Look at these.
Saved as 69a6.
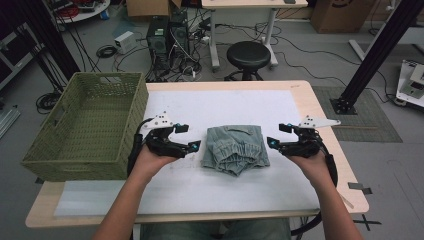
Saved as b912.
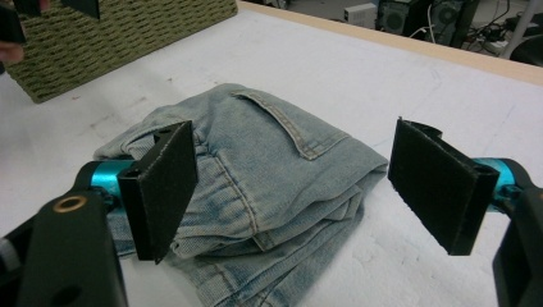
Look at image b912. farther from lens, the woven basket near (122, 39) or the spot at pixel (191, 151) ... the woven basket near (122, 39)
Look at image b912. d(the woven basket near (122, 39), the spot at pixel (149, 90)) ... 12 centimeters
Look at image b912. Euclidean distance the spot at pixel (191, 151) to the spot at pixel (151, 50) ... 44 centimeters
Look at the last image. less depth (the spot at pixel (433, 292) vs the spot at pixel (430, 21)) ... the spot at pixel (433, 292)
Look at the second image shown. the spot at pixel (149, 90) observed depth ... 39 centimeters
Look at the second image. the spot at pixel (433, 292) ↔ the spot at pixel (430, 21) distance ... 166 centimeters
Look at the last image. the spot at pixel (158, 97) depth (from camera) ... 37 centimeters
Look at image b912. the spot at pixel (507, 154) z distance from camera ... 24 centimeters
